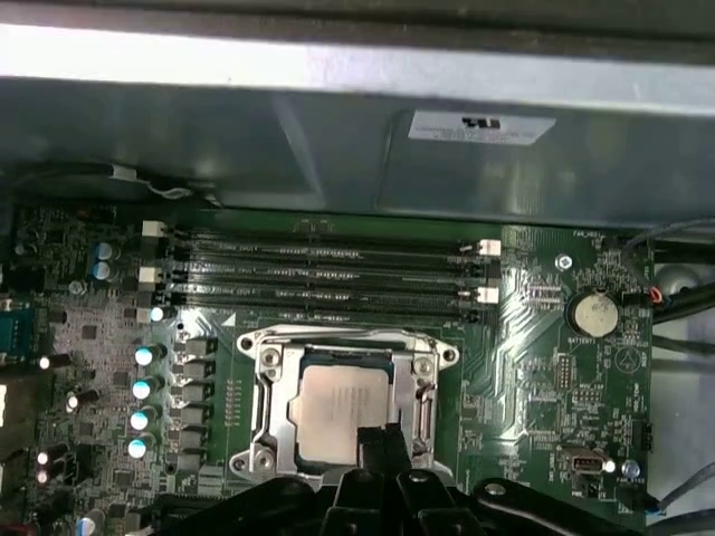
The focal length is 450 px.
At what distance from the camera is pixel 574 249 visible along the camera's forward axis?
8.22 inches

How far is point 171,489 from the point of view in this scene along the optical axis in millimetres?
203

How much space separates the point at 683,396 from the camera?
22.0 cm

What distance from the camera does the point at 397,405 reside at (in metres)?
0.198

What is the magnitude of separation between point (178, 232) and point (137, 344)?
56 millimetres

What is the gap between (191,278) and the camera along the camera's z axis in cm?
20.4

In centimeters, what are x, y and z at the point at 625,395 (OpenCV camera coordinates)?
(12.7, 5.8, 20.6)

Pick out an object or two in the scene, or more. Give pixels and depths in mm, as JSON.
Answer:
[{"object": "cpu cover", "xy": [270, 370], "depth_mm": 202}]

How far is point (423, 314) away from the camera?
20.5 centimetres

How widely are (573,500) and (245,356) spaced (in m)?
0.167

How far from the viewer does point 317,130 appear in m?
0.108

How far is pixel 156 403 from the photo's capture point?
205 mm

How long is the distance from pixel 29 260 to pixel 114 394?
0.244 feet

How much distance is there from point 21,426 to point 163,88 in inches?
7.99

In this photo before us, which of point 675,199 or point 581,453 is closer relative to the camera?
point 675,199

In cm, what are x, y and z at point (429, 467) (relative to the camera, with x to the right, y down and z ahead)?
(3.4, 8.8, 20.0)

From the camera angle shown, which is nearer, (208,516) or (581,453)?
(208,516)

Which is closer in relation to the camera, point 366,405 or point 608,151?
point 608,151
